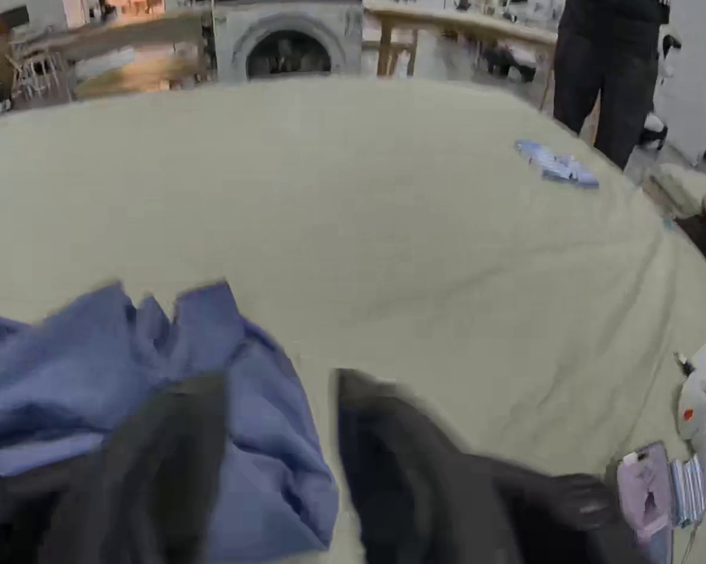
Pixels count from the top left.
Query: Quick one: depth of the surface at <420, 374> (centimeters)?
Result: 25.2 cm
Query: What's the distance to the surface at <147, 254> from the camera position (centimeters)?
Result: 29.1 cm
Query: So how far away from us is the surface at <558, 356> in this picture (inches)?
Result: 10.8 in
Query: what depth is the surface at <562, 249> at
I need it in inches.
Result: 14.8 in
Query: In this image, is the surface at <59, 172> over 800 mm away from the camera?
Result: no
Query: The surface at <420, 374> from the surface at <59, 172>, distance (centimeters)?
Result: 56.6 cm
